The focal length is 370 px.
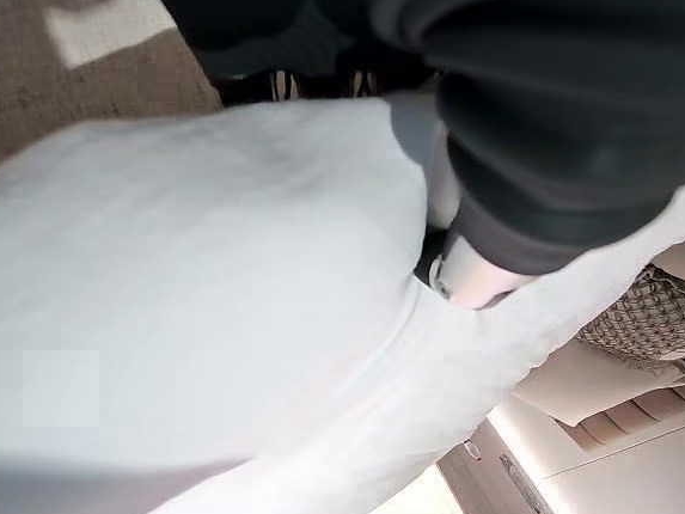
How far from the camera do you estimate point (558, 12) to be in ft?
0.360

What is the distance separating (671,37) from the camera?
0.334 feet

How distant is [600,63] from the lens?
0.112m

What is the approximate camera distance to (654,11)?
0.328 ft

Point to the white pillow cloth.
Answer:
(185, 326)

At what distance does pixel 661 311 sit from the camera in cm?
98.7
